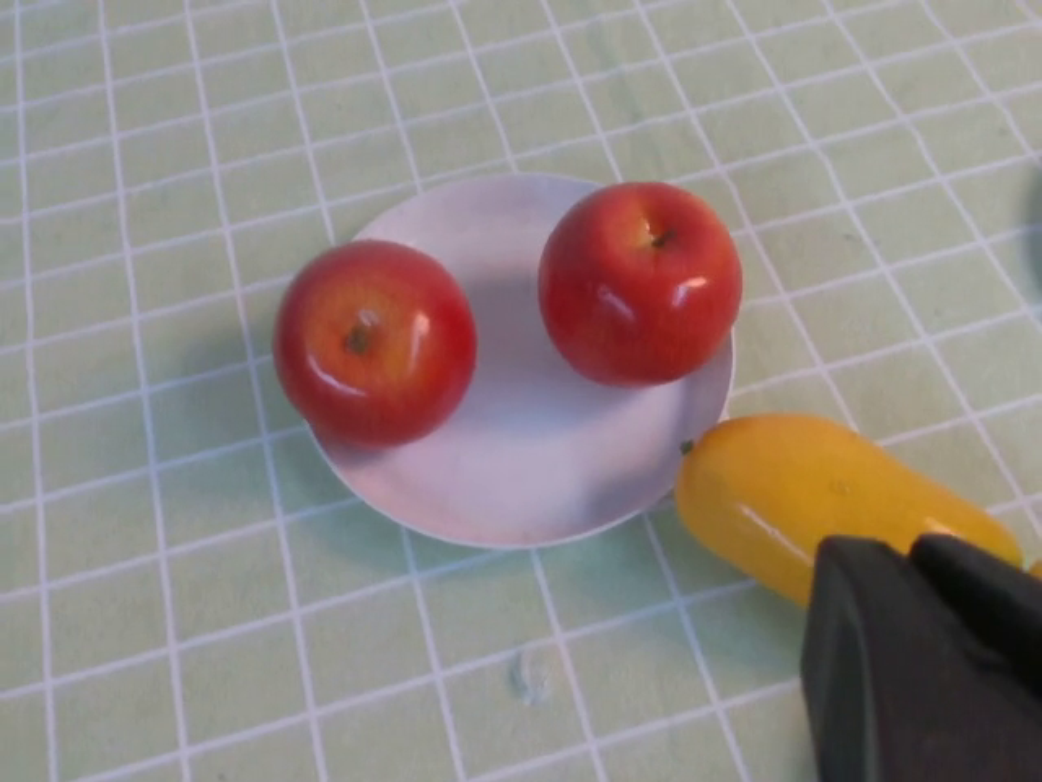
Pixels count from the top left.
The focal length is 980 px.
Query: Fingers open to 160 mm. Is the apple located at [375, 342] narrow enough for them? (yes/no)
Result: yes
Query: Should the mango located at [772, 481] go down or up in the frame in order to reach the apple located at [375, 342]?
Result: up
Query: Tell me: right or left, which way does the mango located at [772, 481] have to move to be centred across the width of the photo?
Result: left
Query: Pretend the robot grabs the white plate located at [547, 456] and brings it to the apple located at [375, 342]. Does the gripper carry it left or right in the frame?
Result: left
